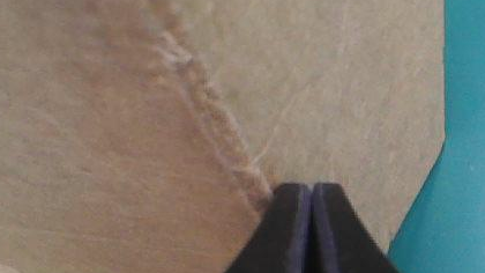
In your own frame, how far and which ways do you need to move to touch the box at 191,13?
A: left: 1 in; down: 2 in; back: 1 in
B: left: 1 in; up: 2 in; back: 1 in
B
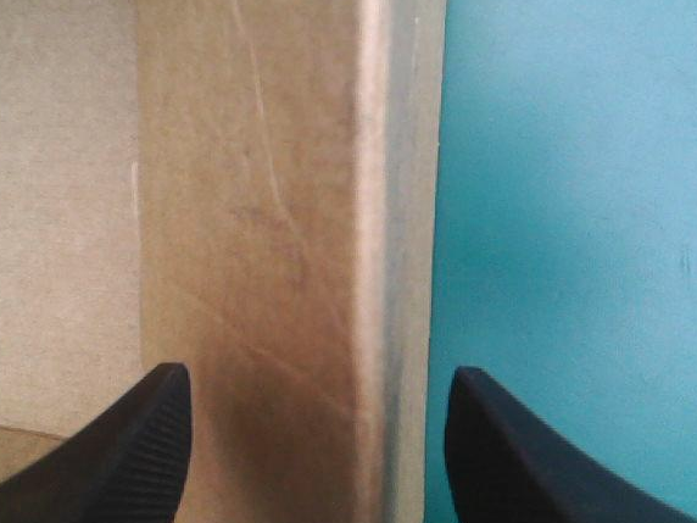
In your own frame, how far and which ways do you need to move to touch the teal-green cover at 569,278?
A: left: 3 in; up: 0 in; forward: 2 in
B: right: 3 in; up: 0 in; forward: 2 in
B
